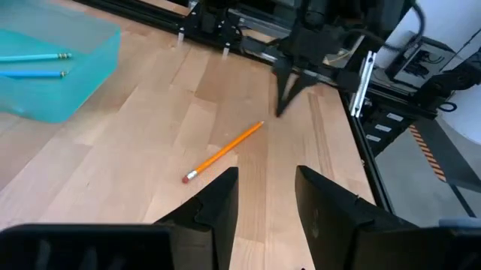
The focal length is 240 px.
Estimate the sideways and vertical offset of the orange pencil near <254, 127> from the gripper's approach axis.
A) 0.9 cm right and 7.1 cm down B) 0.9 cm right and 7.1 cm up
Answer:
A) 0.9 cm right and 7.1 cm down
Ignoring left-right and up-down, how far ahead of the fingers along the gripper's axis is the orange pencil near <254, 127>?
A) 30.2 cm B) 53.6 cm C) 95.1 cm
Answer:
A) 30.2 cm
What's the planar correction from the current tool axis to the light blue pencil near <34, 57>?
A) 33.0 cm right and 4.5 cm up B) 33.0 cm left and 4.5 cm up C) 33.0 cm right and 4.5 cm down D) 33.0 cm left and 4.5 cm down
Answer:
B) 33.0 cm left and 4.5 cm up
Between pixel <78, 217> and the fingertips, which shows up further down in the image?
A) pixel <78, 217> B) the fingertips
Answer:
A) pixel <78, 217>
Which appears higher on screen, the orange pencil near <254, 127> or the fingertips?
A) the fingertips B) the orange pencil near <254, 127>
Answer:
B) the orange pencil near <254, 127>
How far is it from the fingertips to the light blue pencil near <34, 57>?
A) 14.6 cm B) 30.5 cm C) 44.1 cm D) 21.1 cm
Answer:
C) 44.1 cm
